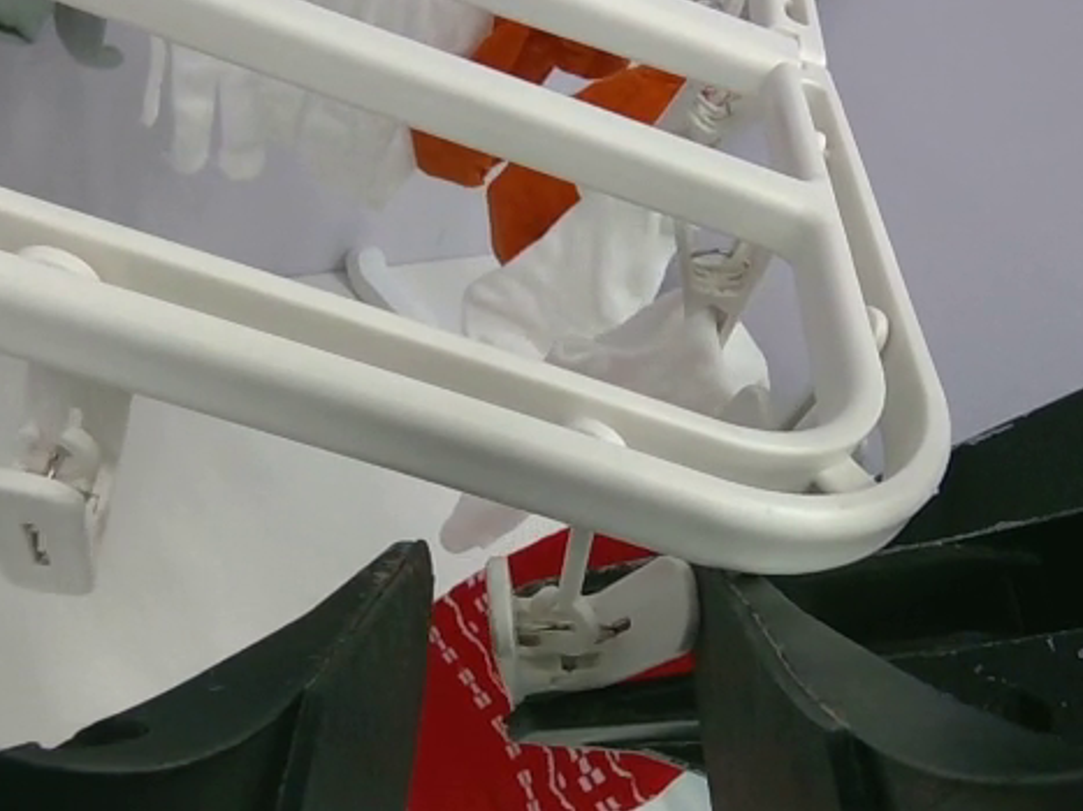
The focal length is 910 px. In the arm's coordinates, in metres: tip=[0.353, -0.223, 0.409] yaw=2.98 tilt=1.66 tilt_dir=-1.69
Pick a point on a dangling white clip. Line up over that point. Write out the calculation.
Dangling white clip: pixel (40, 508)
Spot straight below the gripper: (555, 562)
Offset right in the image ≈ -0.075 m
Offset up in the image ≈ -0.012 m (measured in the arm's xy plane; from this camera angle, the point appears above the landing spot)
Image right, in the arm's axes = (cos(yaw), sin(yaw)) = (cos(2.98), sin(2.98)) = (-0.987, 0.161)
Image up, in the arm's axes = (-sin(yaw), cos(yaw)) = (-0.161, -0.987)
Move = offset right × image right + offset up × image up = -0.075 × (-0.987, 0.161) + (-0.012) × (-0.161, -0.987) = (0.076, 0.000) m
Goal = tip + move = (0.353, -0.223) + (0.076, 0.000) = (0.429, -0.223) m
Distance to move = √(0.076² + 0.000²) = 0.076 m
Lined up before moving (within 0.02 m)? 0.076 ≥ 0.02, so no
